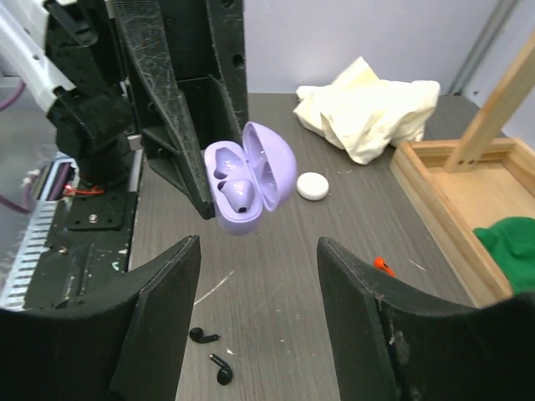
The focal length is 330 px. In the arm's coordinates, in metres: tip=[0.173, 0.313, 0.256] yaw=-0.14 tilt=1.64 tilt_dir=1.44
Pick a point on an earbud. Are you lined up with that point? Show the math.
Earbud: pixel (226, 375)
Where the gripper would land if it went straight down: (229, 389)
Gap right in the image ~ -0.005 m
Gap up in the image ~ 0.010 m
Image right, in the arm's axes = (cos(yaw), sin(yaw)) = (cos(-0.14), sin(-0.14)) = (0.990, -0.140)
Image up, in the arm's axes = (-sin(yaw), cos(yaw)) = (0.140, 0.990)
Move = gap right * image right + gap up * image up = -0.005 * (0.990, -0.140) + 0.010 * (0.140, 0.990) = (-0.004, 0.011) m
Goal = tip + move = (0.173, 0.313) + (-0.004, 0.011) = (0.169, 0.324) m
Distance to move = sqrt((-0.004)**2 + 0.011**2) = 0.012 m
Lined up (within 0.02 m)? 0.012 < 0.02, so yes
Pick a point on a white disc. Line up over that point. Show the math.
White disc: pixel (313, 185)
Where the gripper would land if it went straight down: (229, 389)
Gap right in the image ~ 0.104 m
Gap up in the image ~ 0.271 m
Image right, in the arm's axes = (cos(yaw), sin(yaw)) = (cos(-0.14), sin(-0.14)) = (0.990, -0.140)
Image up, in the arm's axes = (-sin(yaw), cos(yaw)) = (0.140, 0.990)
Move = gap right * image right + gap up * image up = 0.104 * (0.990, -0.140) + 0.271 * (0.140, 0.990) = (0.141, 0.254) m
Goal = tip + move = (0.173, 0.313) + (0.141, 0.254) = (0.314, 0.567) m
Distance to move = sqrt(0.141**2 + 0.254**2) = 0.291 m
Already lined up (within 0.02 m)? 0.291 >= 0.02, so no
